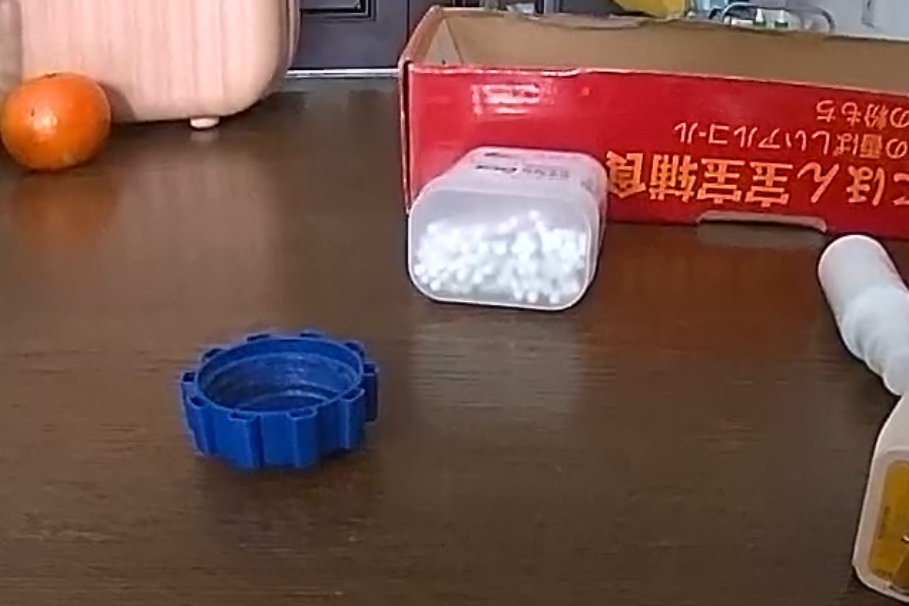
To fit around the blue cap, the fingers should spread 5 cm.
